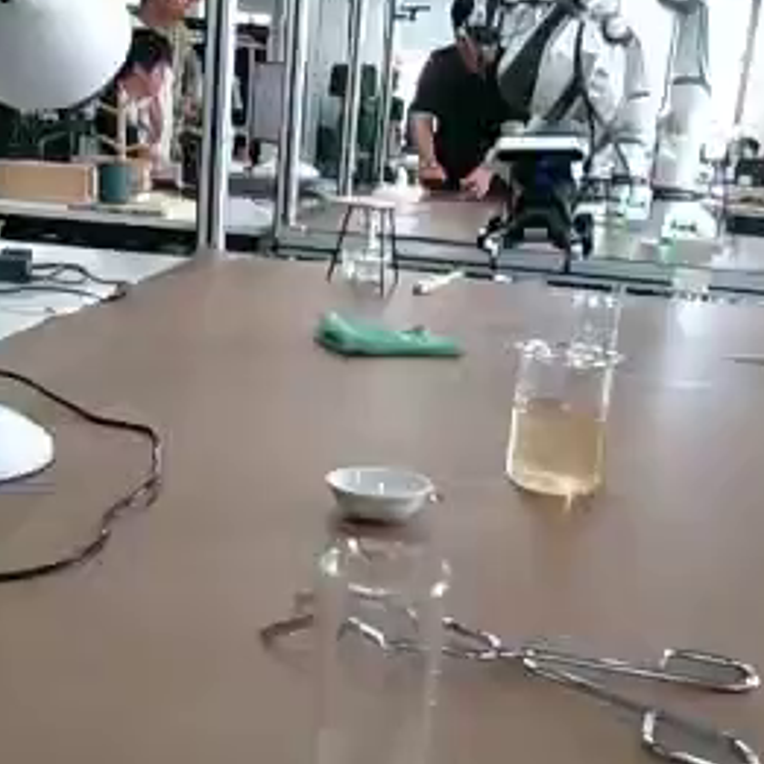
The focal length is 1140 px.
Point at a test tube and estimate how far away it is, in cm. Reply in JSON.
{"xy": [379, 586], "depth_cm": 18.3}
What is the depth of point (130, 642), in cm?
52.8
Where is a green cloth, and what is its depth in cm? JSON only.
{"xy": [346, 338], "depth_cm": 125.5}
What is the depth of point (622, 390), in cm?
117.5
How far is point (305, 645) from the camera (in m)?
0.540
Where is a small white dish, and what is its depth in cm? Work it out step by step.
Position in the image: (373, 493)
Edges: (335, 494), (434, 494)
Span in the image = 434 - 335 = 99 px
Real span ≈ 6.2 cm
Distance = focal length · real span / span in the image = 1140 · 6.2 / 99 = 71.4 cm
